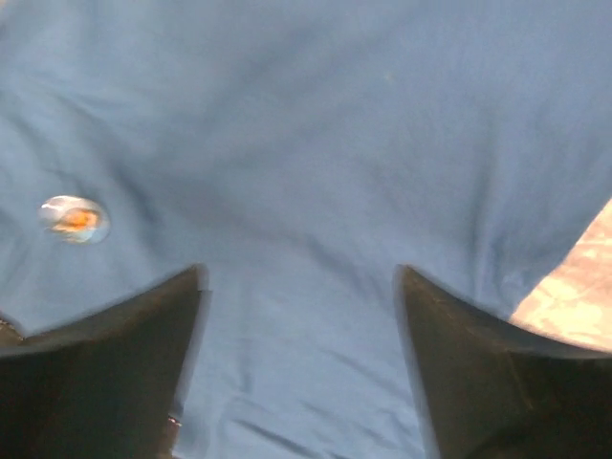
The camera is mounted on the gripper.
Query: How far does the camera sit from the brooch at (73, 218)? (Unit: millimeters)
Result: Around 334 millimeters
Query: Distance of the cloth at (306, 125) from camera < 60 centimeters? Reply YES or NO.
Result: YES
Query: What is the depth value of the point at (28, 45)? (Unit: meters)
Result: Around 0.318 meters
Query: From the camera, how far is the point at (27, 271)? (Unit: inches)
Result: Around 14.4 inches
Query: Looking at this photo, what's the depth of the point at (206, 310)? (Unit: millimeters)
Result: Around 329 millimeters
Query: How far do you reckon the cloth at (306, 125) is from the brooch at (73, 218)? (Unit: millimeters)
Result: Around 227 millimeters
